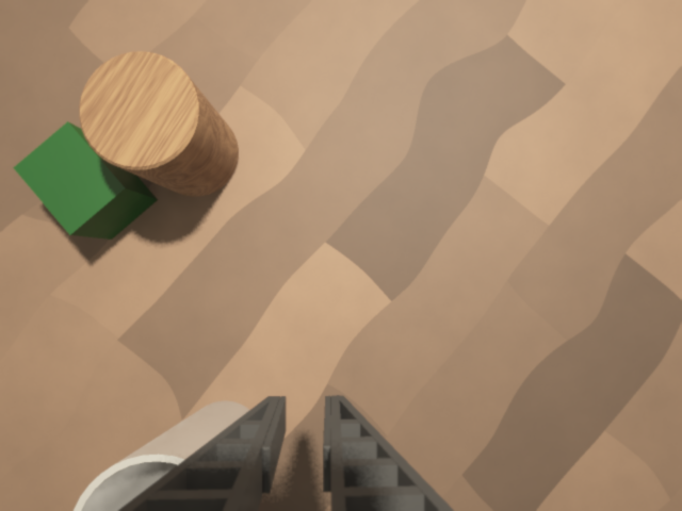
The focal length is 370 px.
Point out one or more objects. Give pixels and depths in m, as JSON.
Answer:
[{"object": "cylinder", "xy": [157, 125], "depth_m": 0.182}, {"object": "block", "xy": [83, 185], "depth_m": 0.216}]

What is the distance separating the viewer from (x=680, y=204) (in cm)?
25.4

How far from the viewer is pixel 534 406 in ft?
0.823

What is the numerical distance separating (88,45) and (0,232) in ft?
0.471

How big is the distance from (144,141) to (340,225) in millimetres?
126

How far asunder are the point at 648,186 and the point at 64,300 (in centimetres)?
40.8

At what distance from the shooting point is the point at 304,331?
0.829ft

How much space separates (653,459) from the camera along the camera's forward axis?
0.819 ft

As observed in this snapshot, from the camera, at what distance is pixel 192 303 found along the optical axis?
253 mm

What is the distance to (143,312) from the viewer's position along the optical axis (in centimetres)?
25.3

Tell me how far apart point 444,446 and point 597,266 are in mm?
161

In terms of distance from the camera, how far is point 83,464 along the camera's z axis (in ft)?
0.823

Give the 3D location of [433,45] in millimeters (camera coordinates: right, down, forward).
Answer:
(64, -146, 257)

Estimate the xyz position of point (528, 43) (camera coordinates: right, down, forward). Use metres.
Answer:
(0.130, -0.148, 0.257)

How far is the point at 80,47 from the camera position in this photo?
258 mm
